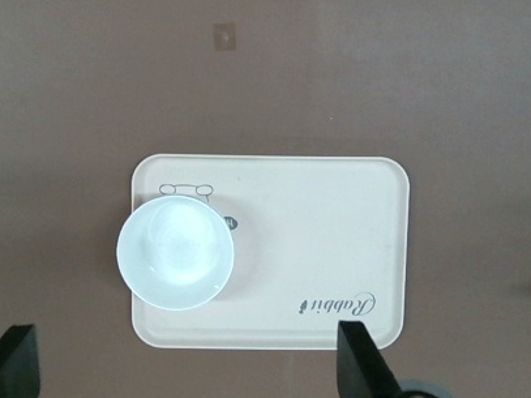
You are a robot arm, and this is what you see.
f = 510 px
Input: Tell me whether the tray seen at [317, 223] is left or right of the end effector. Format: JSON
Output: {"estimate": "right"}
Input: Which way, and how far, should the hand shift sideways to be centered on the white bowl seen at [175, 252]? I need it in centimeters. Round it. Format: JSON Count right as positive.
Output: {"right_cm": -4}
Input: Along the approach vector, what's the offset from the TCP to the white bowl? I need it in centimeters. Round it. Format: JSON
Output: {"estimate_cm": 38}
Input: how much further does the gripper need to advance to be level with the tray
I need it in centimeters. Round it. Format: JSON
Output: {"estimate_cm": 40}
